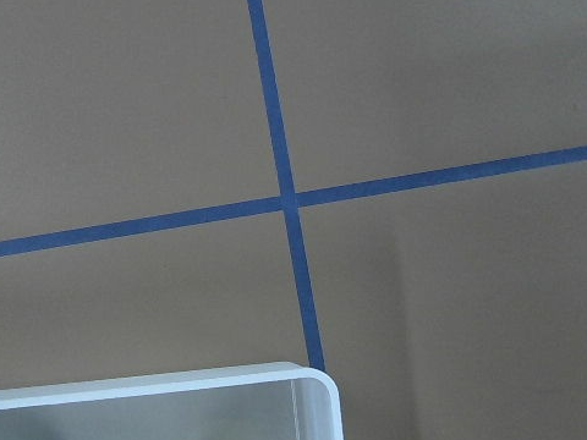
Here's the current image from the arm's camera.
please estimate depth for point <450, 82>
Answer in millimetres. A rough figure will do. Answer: 402
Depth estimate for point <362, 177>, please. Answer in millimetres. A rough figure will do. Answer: 391
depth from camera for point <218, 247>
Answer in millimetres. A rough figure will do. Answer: 378
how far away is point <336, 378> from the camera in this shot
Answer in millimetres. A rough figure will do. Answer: 374
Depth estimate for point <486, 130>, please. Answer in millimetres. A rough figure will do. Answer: 400
